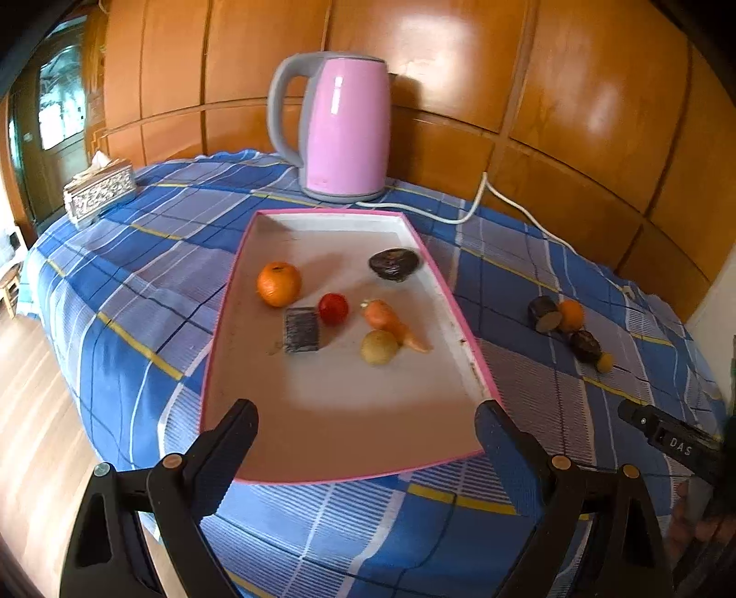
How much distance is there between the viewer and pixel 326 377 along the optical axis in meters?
0.20

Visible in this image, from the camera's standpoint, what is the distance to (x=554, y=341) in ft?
0.90

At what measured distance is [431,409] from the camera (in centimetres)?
19.2

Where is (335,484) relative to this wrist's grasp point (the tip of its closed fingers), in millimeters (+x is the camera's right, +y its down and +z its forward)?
(-18, 65, 21)

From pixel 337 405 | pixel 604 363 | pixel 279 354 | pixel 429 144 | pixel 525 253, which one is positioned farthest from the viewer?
pixel 429 144

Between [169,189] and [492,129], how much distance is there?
670 millimetres

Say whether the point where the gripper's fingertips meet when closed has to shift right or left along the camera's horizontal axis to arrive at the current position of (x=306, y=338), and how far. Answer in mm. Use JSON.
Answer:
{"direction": "left", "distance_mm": 41}

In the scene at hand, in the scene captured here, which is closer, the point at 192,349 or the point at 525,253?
the point at 192,349

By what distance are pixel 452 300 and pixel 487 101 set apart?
44.5 cm

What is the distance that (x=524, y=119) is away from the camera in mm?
370

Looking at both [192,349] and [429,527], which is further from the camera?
[192,349]

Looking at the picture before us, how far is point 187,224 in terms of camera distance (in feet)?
1.13

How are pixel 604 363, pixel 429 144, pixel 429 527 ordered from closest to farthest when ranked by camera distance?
pixel 429 527, pixel 604 363, pixel 429 144

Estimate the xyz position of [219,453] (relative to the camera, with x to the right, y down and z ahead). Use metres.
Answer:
(-0.046, 0.041, 0.073)

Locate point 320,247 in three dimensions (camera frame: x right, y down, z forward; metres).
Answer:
(-0.052, -0.083, 0.314)

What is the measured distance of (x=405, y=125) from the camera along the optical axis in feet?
1.52

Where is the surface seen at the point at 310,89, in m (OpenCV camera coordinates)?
(-0.079, -0.331, 0.298)

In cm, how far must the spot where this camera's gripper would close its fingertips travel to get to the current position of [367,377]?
7.4

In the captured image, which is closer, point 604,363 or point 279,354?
point 279,354

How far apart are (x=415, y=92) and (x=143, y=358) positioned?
59.7 centimetres

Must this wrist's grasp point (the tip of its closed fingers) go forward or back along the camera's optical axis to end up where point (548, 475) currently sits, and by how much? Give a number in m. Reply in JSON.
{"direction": "back", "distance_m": 0.071}

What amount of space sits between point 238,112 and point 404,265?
658mm

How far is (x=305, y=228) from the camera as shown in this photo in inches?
13.23

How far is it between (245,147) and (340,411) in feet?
2.40

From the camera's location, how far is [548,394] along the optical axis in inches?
8.56

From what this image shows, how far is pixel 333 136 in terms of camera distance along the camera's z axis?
1.120ft

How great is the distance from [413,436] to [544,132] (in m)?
0.57
